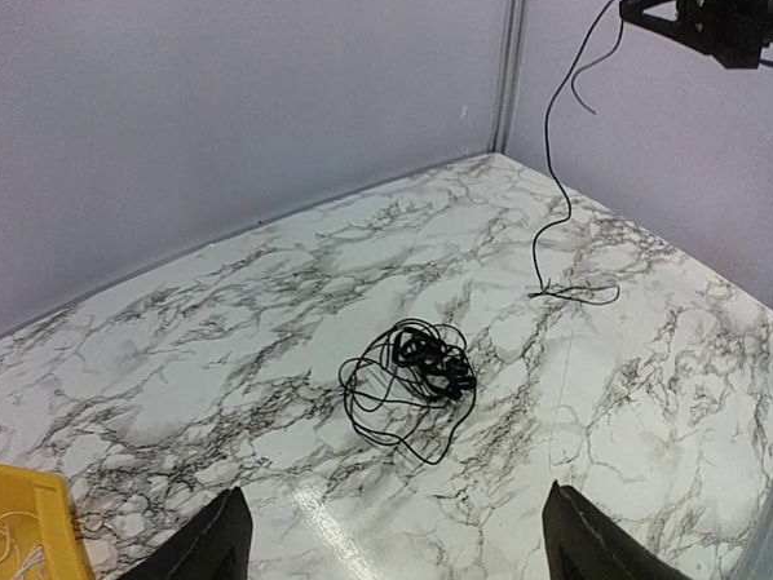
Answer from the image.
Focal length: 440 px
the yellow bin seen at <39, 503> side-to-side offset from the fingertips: left by 28.3 cm
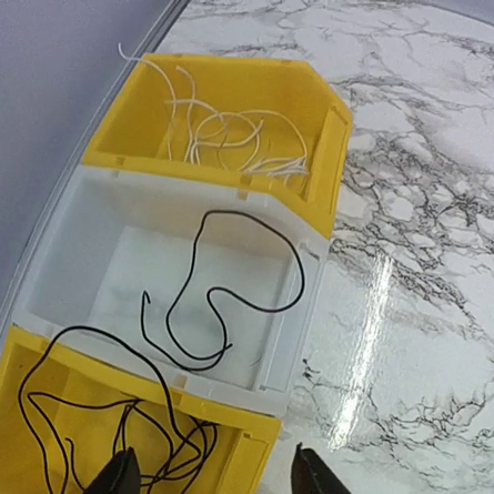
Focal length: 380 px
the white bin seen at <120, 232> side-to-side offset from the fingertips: left by 7.8 cm
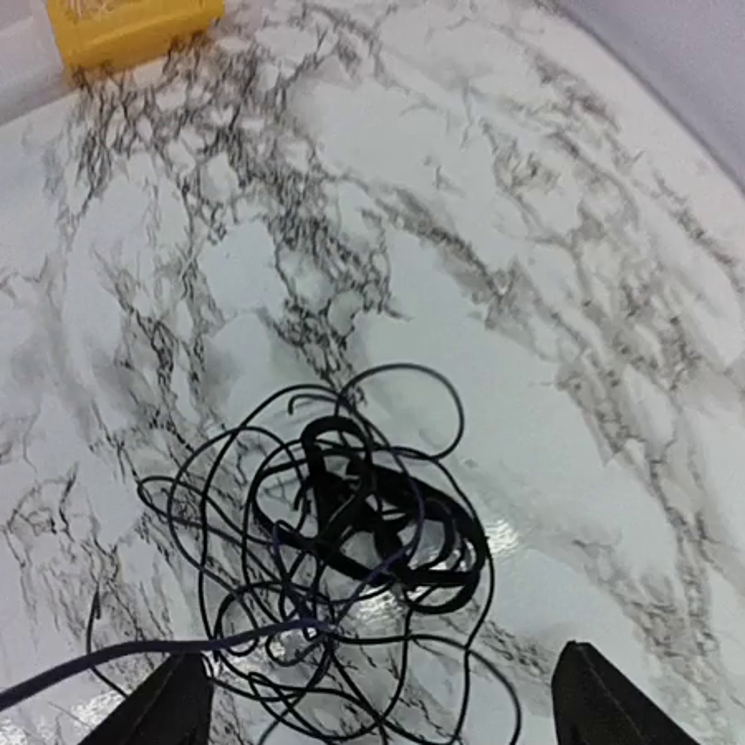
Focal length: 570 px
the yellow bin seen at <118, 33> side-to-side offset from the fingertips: left by 17.8 cm
